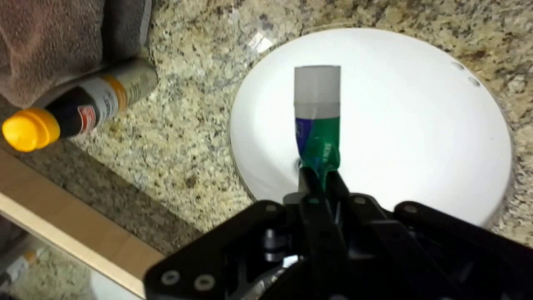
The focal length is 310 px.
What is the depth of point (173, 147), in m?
0.471
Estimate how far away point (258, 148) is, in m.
0.465
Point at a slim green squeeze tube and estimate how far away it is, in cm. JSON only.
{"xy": [317, 78], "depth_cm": 15.6}
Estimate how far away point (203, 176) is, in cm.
48.7
